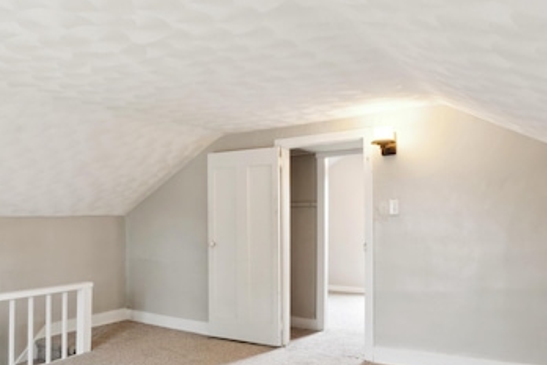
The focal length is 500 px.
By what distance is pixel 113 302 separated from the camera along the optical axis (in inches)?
219

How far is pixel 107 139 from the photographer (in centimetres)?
422

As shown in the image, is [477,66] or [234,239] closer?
[477,66]

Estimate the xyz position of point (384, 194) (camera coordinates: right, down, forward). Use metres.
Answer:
(0.89, 0.11, 4.37)

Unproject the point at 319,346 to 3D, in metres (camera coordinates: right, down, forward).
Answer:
(0.41, 1.54, 4.73)

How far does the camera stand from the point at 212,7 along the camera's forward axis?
2.17 m

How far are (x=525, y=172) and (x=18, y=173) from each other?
3.94m

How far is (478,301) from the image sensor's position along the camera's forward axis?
13.1ft

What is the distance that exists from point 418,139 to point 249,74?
5.65 feet

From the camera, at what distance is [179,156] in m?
5.19

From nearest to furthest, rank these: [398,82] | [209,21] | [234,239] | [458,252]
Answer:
1. [209,21]
2. [398,82]
3. [458,252]
4. [234,239]

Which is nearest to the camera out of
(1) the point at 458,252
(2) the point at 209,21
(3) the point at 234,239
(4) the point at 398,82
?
(2) the point at 209,21

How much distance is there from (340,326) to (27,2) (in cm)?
470

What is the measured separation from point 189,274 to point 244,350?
114 centimetres

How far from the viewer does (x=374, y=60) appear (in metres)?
2.97

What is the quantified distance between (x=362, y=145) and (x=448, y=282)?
140 cm

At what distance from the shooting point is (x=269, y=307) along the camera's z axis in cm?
471

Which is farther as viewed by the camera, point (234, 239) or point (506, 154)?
point (234, 239)

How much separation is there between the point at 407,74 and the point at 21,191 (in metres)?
3.29

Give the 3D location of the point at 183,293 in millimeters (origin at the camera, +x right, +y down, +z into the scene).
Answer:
(-992, 1208, 5310)

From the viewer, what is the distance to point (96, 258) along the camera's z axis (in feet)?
17.6

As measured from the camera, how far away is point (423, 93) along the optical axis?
380 centimetres
